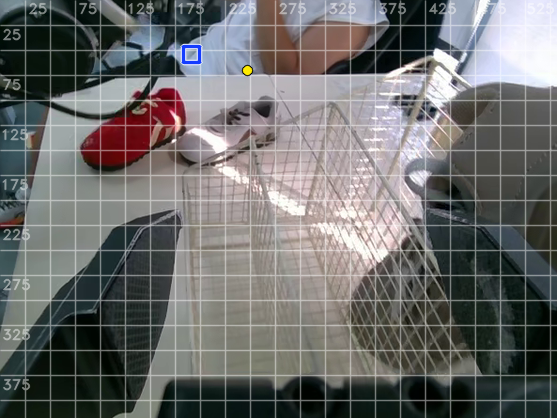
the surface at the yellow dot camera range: 38.3 inches
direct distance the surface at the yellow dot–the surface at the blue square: 7.5 inches
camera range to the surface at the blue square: 40.7 inches
